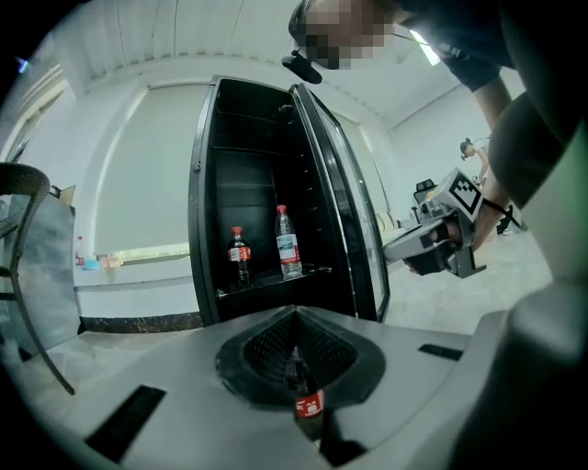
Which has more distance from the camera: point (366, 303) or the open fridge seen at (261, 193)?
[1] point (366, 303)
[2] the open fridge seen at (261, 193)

2

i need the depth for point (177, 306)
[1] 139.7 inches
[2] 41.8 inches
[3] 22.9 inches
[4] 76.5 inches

3

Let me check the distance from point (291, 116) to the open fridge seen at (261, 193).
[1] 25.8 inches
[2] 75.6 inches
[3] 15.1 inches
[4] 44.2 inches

3

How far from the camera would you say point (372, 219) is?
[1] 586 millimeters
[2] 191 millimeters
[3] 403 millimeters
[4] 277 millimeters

1

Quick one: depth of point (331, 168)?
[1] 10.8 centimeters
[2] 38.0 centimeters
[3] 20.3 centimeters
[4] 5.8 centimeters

2

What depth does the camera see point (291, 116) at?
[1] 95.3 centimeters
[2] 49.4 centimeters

2

